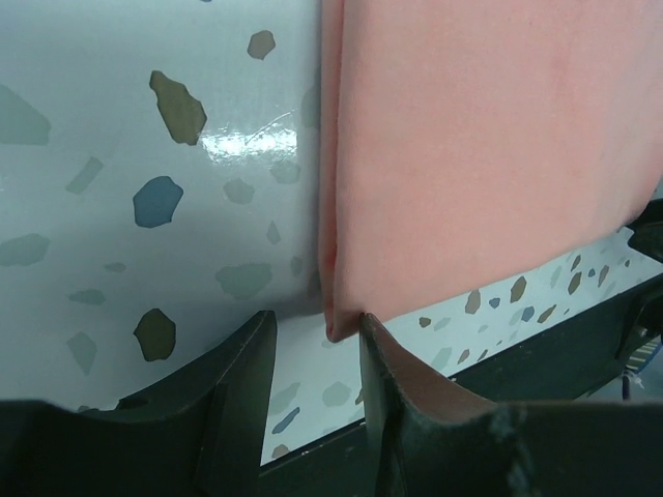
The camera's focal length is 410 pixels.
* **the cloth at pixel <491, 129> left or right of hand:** Right
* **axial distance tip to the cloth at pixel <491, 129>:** 2 in
